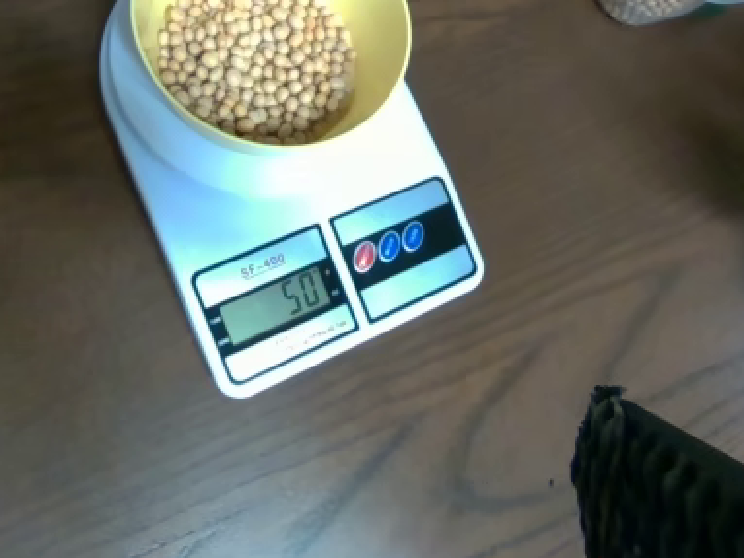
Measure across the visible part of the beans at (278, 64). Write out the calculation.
True size ≈ 9.5 cm
Endpoints: (165, 8), (349, 100)
Size in the image = √((349 - 165)² + (100 - 8)²) = 206 px
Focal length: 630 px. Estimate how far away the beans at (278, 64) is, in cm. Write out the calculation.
Distance = focal length · true size / size in the image = 630 · 9.5 / 206 = 29.1 cm
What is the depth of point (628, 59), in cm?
40.9
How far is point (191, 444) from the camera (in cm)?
29.2
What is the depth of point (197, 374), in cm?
30.1
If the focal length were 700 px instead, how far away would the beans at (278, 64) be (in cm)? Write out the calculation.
Distance = focal length · true size / size in the image = 700 · 9.5 / 206 = 32.3 cm
